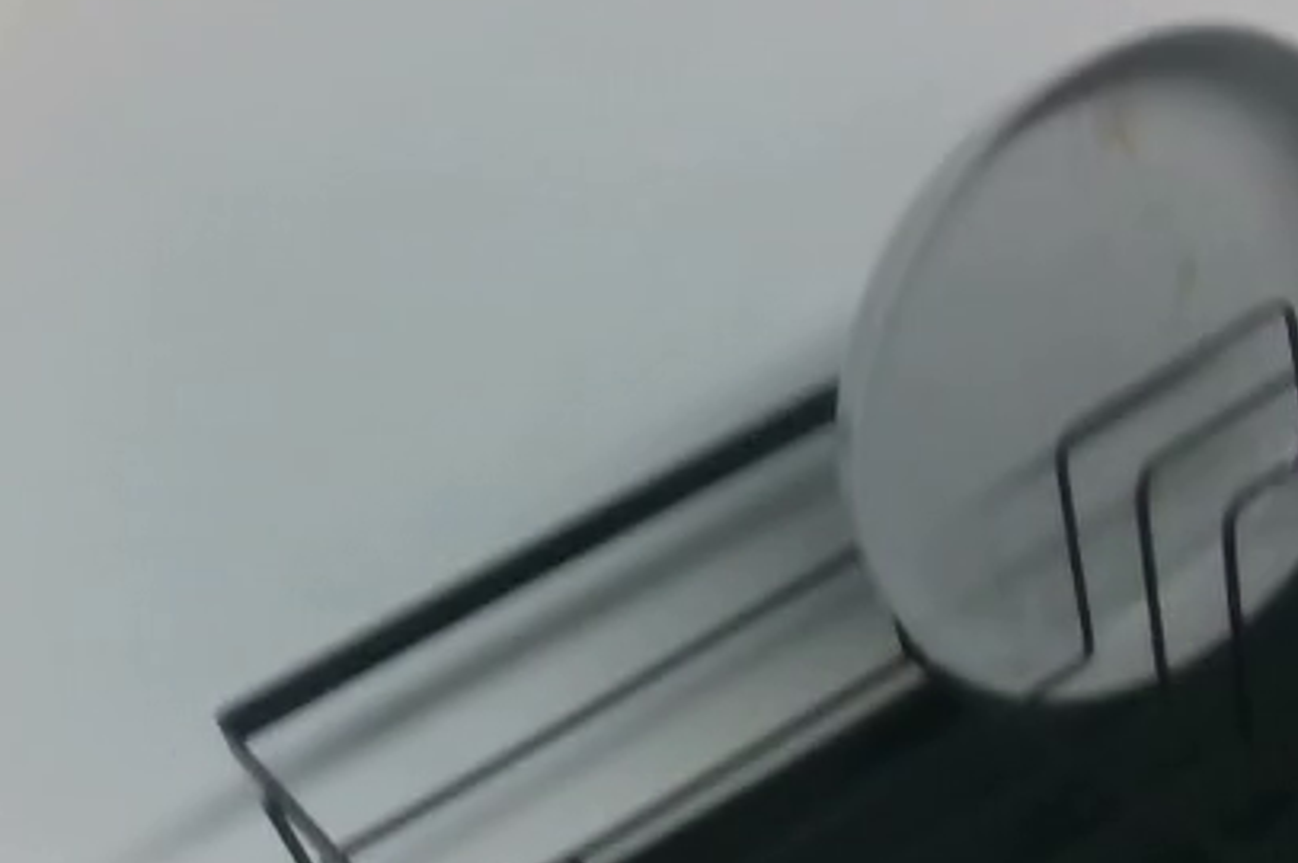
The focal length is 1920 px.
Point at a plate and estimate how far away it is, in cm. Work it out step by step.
Pixel: (1101, 295)
Opposite edges: (1035, 691), (1201, 28)
Size in pixels = √((1201 - 1035)² + (691 - 28)²) = 683 px
Actual size ≈ 18.0 cm
Distance = focal length × actual size / size in pixels = 1920 × 18.0 / 683 = 50.6 cm
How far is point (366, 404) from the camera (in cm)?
54.7
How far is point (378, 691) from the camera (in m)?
0.585
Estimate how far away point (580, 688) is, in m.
0.615
